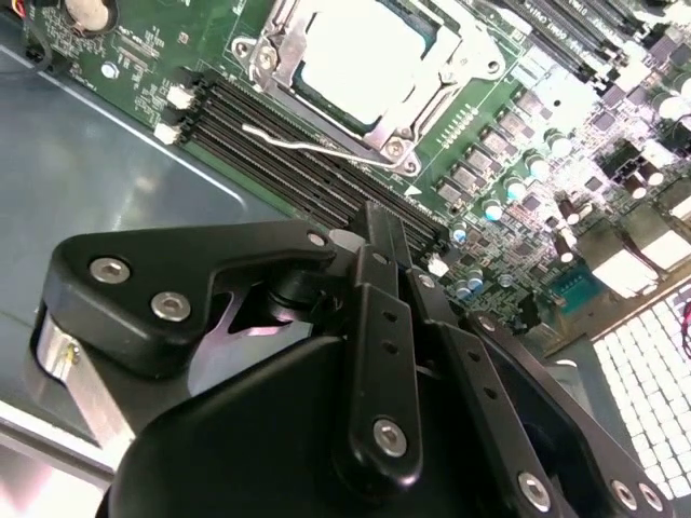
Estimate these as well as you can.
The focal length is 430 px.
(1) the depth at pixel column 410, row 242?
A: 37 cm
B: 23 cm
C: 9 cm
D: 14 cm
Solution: B: 23 cm
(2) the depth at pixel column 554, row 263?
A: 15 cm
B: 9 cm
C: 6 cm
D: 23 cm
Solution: D: 23 cm
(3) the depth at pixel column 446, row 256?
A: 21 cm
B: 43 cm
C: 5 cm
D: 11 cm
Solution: A: 21 cm
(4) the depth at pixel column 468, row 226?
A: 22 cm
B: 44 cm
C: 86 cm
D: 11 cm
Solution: A: 22 cm
